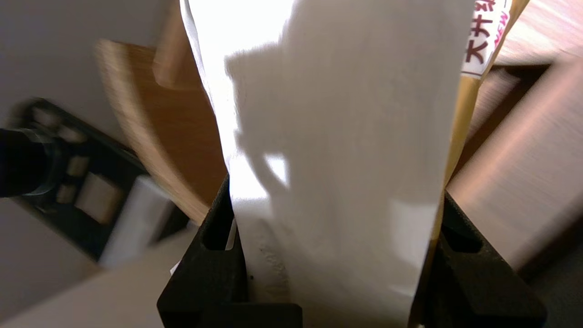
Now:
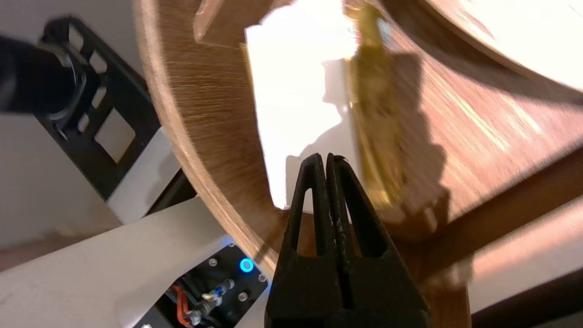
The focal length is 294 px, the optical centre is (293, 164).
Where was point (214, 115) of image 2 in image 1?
[189, 147]
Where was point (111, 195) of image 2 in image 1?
[101, 255]
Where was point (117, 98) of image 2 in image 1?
[93, 161]
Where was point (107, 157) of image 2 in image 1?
[90, 220]
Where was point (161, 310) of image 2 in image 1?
out of view
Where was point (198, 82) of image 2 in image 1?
[170, 122]
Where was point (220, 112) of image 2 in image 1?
[194, 145]
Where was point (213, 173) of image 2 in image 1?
[198, 195]
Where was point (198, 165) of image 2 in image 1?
[183, 191]
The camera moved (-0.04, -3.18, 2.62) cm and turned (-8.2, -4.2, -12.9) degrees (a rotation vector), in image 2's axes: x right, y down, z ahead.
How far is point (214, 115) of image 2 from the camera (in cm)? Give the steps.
Match in image 1: (189, 147)
Lens distortion: small
With the camera's turn undone = (189, 147) rotated by (8.2, 4.2, 12.9) degrees = (221, 85)
Disparity in y = 85 - 115 = -30 px
Pixels from centre = 85 - 164 = -79 px
Depth = (focal length × move down - pixels from centre × move ahead) / disparity = (294 × (-3.18) - (-79) × 2.62) / (-30) = (-934.92 - (-206.98)) / (-30) = -727.94 / (-30) = 24.3 cm
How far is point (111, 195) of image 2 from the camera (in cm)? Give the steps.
Match in image 1: (101, 255)
Lens distortion: small
With the camera's turn undone = (101, 255) rotated by (8.2, 4.2, 12.9) degrees = (124, 169)
Disparity in y = 169 - 195 = -26 px
Pixels from centre = 169 - 164 = 5 px
Depth = (focal length × move down - pixels from centre × move ahead) / disparity = (294 × (-3.18) - 5 × 2.62) / (-26) = (-934.92 - 13.1) / (-26) = -948.02 / (-26) = 36.5 cm
